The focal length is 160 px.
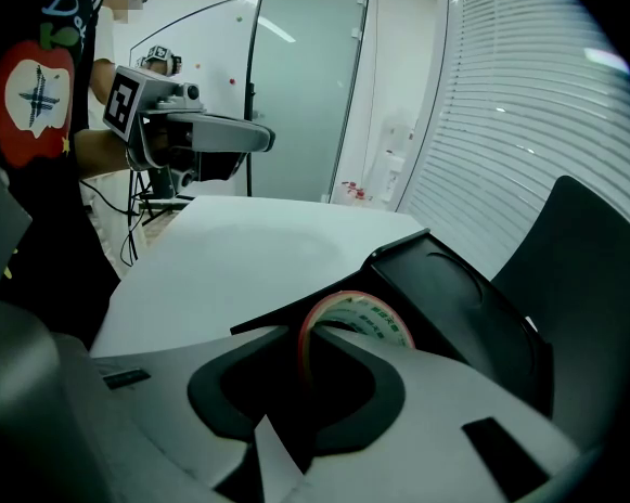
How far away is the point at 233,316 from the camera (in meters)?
0.147

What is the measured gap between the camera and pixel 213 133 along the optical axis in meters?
0.110

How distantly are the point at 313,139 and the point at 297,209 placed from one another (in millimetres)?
1112

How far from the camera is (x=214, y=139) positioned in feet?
0.371

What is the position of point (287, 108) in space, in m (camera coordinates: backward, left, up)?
(-0.957, 0.184, 1.060)

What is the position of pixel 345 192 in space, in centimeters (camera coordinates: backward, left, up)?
(-140.5, -27.7, 52.7)

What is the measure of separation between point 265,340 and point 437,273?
0.556 ft

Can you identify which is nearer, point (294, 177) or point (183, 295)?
point (183, 295)

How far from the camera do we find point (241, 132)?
118 mm

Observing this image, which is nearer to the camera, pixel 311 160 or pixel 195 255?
pixel 195 255

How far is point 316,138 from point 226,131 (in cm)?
127.1

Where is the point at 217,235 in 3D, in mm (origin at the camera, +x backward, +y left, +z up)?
(-230, 153, 24)

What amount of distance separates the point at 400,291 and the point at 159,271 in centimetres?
26.9

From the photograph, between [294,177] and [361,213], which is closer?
[361,213]

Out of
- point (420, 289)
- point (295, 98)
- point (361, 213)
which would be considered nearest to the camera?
point (420, 289)

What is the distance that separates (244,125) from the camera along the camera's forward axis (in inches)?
4.61

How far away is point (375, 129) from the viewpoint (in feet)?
3.414

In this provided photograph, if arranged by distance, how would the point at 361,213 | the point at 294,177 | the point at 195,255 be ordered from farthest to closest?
the point at 294,177 → the point at 361,213 → the point at 195,255

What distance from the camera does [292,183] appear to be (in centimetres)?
135.1

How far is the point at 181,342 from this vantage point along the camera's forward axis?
0.370 feet

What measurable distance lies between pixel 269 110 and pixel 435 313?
4.775 ft

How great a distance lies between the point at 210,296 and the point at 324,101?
4.609 feet

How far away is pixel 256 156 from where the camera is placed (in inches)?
46.19
